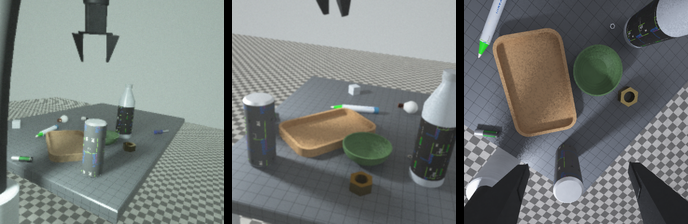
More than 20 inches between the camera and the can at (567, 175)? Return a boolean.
False
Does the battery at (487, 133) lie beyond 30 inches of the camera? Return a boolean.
False
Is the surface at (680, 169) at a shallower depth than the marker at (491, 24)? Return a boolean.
False
